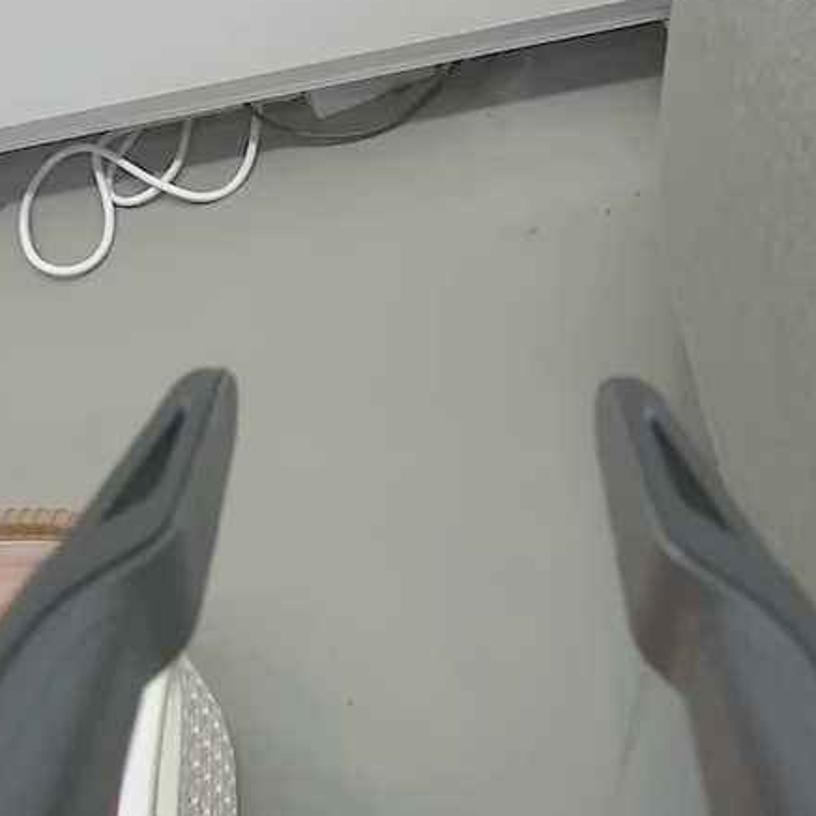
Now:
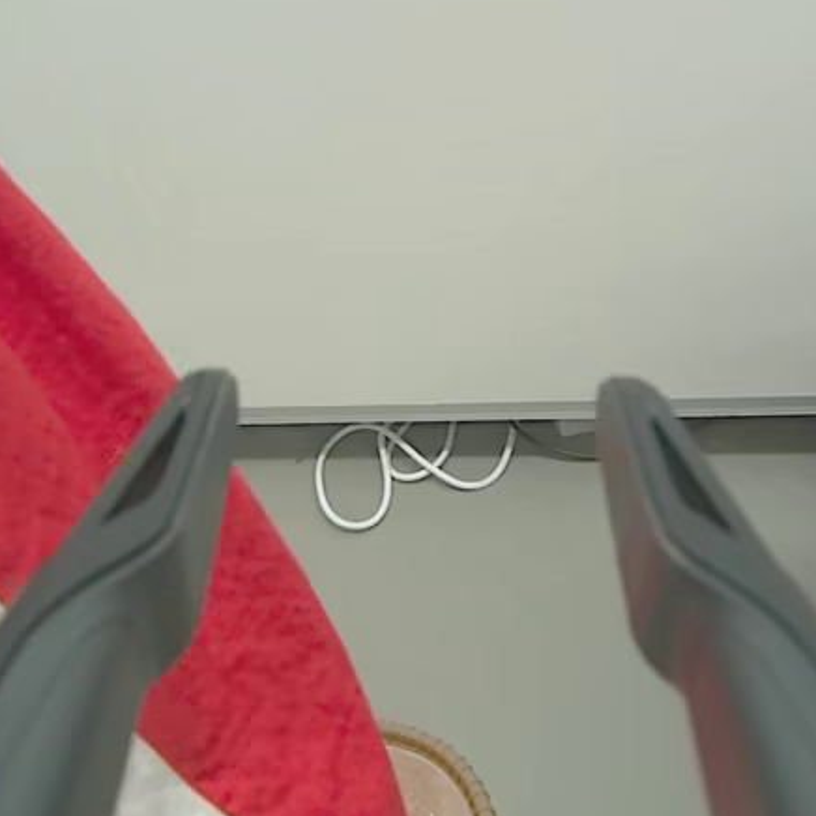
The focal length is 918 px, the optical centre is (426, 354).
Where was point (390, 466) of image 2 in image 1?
[110, 191]
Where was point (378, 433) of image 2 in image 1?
[95, 154]
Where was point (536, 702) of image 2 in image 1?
[303, 434]
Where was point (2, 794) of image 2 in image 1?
on the gripper
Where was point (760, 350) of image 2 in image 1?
out of view
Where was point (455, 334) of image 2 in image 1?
out of view
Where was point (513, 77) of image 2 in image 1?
out of view
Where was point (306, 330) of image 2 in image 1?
out of view
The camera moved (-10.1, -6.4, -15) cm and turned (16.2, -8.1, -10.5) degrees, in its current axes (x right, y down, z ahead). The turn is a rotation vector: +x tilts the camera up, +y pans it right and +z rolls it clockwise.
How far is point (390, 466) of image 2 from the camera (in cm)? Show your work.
Match in image 1: (110, 191)
Lens distortion: small
Without the rotation = (110, 191) rotated by (-16.2, 8.1, 10.5) degrees = (263, 412)
Shift in x = 263 - 390 = -127 px
Pixels from centre = 263 - 426 = -163 px
Depth = (focal length · move right - pixels from centre · move ahead) / shift = (918 · (-10.1) - (-163) · (-15)) / (-127) = (-9271.8 - 2445) / (-127) = -11716.8 / (-127) = 92.3 cm
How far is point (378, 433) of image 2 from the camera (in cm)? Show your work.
Match in image 1: (95, 154)
Lens distortion: small
Without the rotation = (95, 154) rotated by (-16.2, 8.1, 10.5) degrees = (258, 377)
Shift in x = 258 - 378 = -120 px
Pixels from centre = 258 - 426 = -168 px
Depth = (focal length · move right - pixels from centre · move ahead) / shift = (918 · (-10.1) - (-168) · (-15)) / (-120) = (-9271.8 - 2520) / (-120) = -11791.8 / (-120) = 98.3 cm
